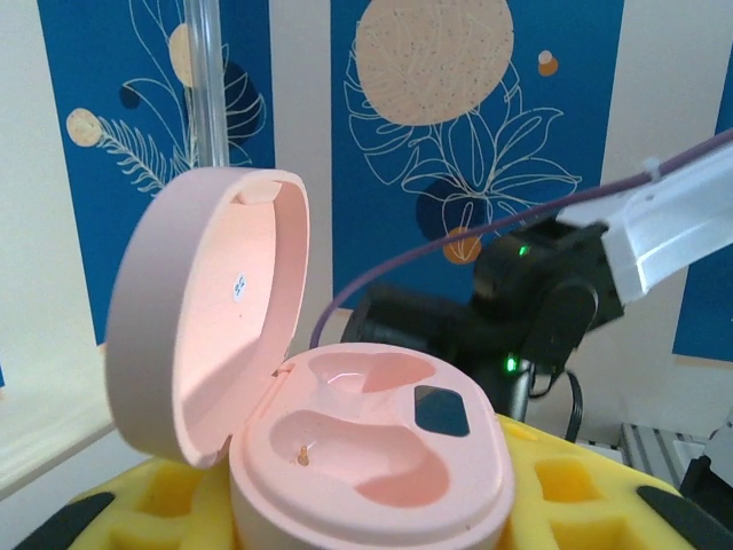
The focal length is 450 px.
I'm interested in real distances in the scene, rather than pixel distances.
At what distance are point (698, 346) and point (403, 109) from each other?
553 mm

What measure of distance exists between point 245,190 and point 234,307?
0.91 inches

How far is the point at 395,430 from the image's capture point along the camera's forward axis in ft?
0.219

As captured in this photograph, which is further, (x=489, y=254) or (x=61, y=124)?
(x=61, y=124)

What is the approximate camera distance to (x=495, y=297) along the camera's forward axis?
0.870 ft

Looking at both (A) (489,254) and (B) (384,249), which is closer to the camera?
(A) (489,254)

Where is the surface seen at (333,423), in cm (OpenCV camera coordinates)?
(-0.5, 2.3, 6.9)

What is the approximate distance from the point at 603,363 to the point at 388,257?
0.374 metres

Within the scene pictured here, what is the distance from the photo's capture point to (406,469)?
6.3 cm

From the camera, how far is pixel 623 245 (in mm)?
254

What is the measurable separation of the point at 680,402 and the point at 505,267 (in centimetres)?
58.0

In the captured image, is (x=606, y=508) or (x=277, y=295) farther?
(x=277, y=295)

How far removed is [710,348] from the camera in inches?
24.66

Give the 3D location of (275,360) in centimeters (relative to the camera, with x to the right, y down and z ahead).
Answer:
(-1.9, 1.8, 9.1)

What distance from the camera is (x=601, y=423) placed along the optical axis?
0.704 meters

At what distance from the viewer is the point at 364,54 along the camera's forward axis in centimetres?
70.9

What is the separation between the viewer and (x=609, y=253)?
0.833 ft
